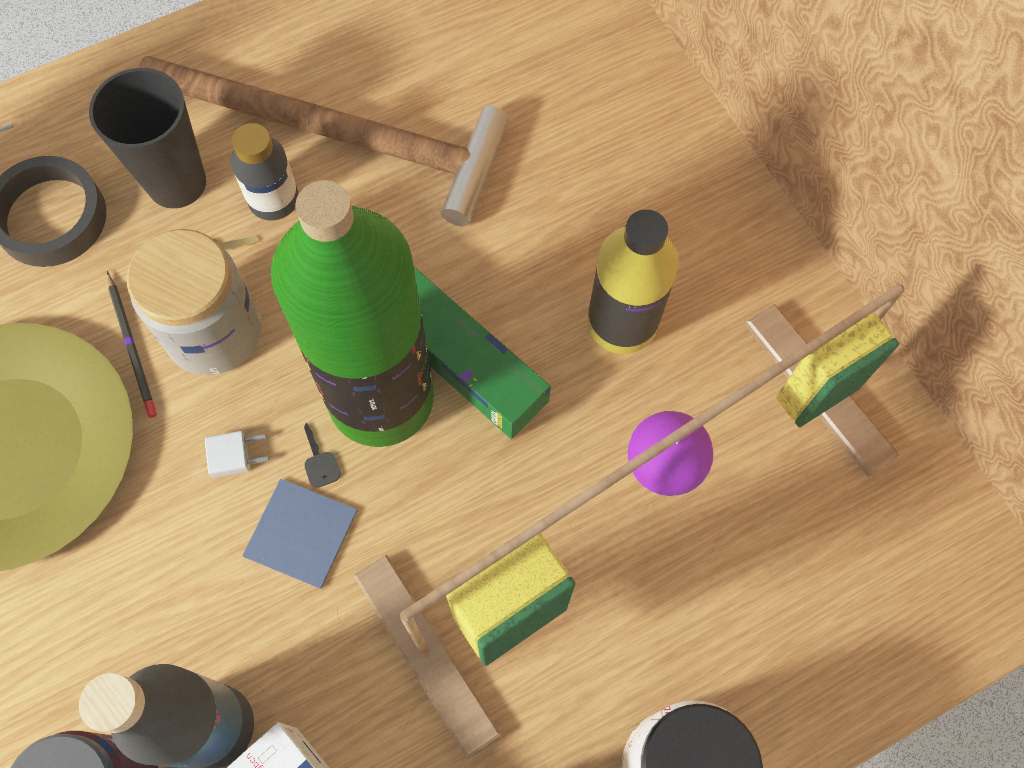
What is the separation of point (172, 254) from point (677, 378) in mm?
412

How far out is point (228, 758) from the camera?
766mm

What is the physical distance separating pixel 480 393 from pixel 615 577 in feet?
0.58

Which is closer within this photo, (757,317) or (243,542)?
(243,542)

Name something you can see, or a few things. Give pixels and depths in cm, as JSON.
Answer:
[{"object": "jar", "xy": [194, 301], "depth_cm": 79.5}, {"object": "pencil", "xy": [131, 348], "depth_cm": 89.4}]

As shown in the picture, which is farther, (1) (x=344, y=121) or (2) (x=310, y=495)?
(1) (x=344, y=121)

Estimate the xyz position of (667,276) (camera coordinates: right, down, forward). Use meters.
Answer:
(0.115, -0.079, 0.798)

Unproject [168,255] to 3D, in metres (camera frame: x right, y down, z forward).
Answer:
(-0.257, -0.096, 0.808)

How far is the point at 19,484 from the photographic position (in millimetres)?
856

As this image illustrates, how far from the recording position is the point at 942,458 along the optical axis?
876mm

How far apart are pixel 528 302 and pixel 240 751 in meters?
0.42

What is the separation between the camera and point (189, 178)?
0.92 metres

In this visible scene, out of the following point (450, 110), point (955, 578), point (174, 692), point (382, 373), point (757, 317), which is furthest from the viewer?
point (450, 110)

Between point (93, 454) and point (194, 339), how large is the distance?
0.14 meters

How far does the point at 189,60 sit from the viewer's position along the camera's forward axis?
1004 mm

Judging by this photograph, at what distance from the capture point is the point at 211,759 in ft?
2.39

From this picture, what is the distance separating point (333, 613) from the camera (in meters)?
0.83

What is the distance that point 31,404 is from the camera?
879mm
